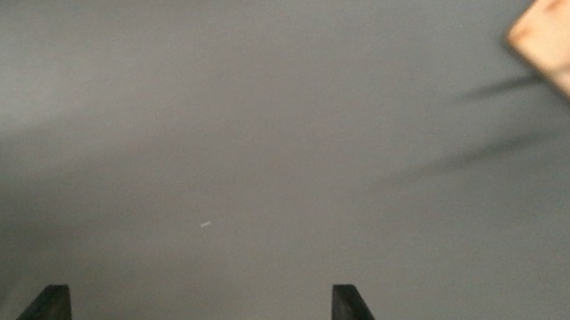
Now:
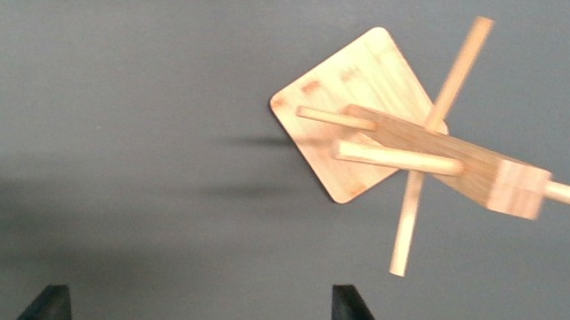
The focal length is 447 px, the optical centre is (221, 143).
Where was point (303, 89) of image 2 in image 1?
[546, 9]
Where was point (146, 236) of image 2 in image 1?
[392, 233]
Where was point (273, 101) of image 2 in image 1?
[510, 36]
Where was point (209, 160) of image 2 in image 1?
[447, 124]
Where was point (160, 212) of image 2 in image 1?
[403, 200]
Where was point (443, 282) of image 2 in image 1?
out of view
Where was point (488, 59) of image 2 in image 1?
out of view
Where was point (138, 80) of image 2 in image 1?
[346, 52]
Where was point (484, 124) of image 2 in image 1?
out of view
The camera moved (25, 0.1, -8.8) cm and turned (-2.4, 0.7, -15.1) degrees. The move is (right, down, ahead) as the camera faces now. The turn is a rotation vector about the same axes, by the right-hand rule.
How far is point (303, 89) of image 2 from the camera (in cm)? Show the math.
Match in image 1: (546, 9)
Lens distortion: small
Corrected for the turn = (546, 9) rotated by (2.4, -0.7, 15.1) degrees = (567, 79)
Disparity in x = 567 - 303 = 264 px
Pixels from centre = 567 - 221 = 346 px
Depth = (focal length × move right - pixels from centre × move ahead) / disparity = (447 × 25 - 346 × (-8.8)) / 264 = (11175 - (-3044.8)) / 264 = 14219.8 / 264 = 53.9 cm
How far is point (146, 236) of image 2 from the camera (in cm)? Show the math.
Match in image 1: (392, 233)
Lens distortion: small
Corrected for the turn = (392, 233) rotated by (2.4, -0.7, 15.1) degrees = (358, 254)
Disparity in x = 358 - 146 = 212 px
Pixels from centre = 358 - 221 = 137 px
Depth = (focal length × move right - pixels from centre × move ahead) / disparity = (447 × 25 - 137 × (-8.8)) / 212 = (11175 - (-1205.6)) / 212 = 12380.6 / 212 = 58.4 cm
